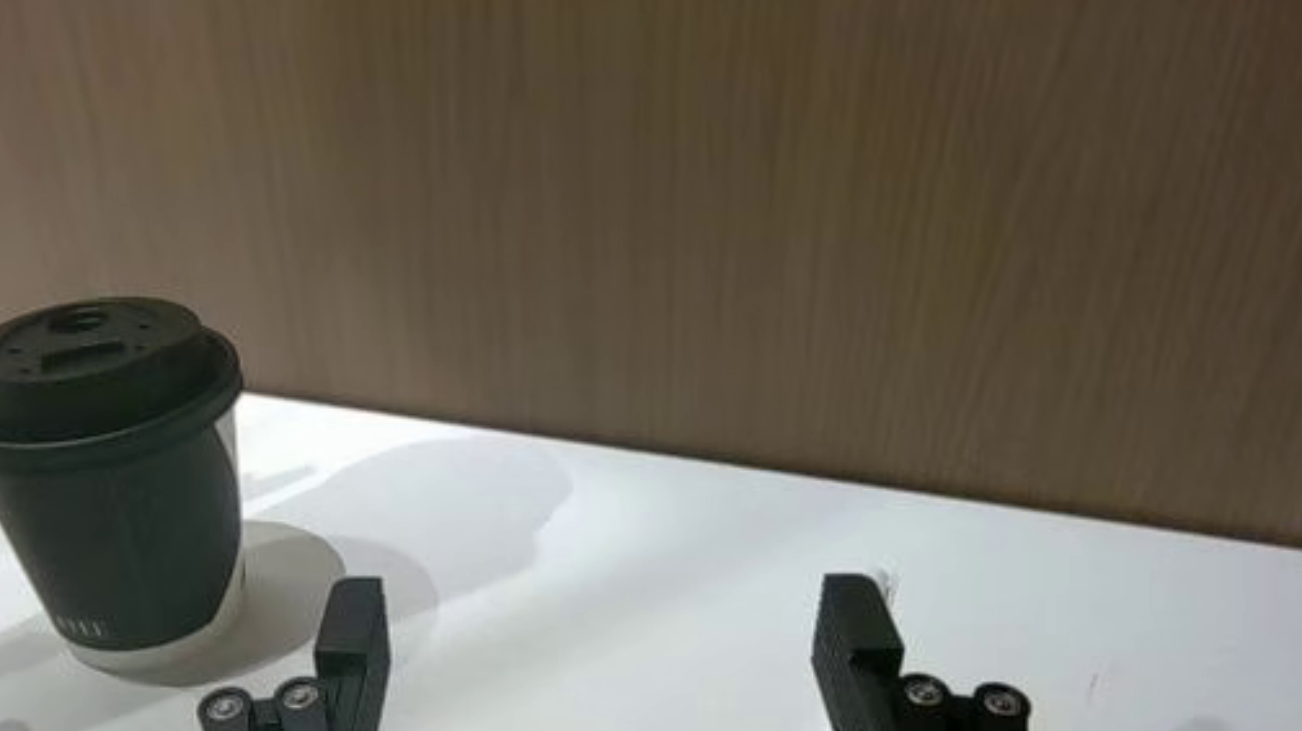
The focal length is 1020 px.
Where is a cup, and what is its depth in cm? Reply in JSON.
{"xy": [86, 411], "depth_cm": 28.4}
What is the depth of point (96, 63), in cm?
44.5
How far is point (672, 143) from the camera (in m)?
0.381
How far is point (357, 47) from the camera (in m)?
0.404
